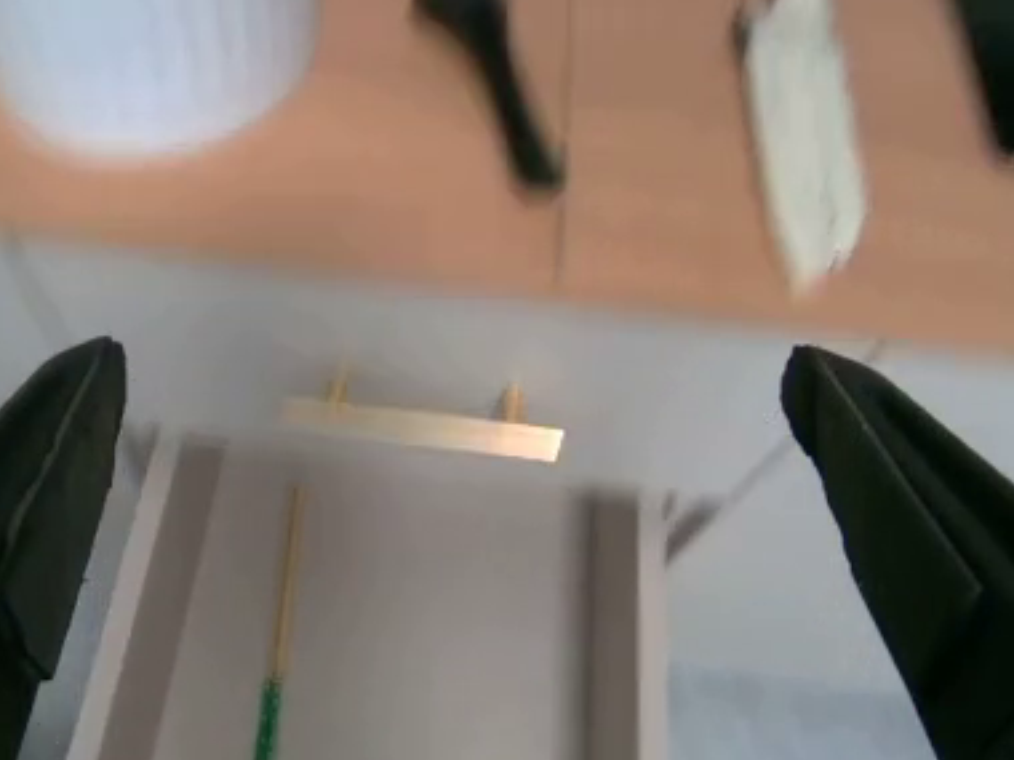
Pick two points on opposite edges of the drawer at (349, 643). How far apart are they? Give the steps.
Actual size: about 36.0 cm
Endpoints: (101, 641), (664, 646)
Size in pixels = sqrt((664 - 101)^2 + (646 - 641)^2) = 563 px
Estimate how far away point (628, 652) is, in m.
0.589
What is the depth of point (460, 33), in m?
0.419
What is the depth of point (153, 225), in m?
0.363
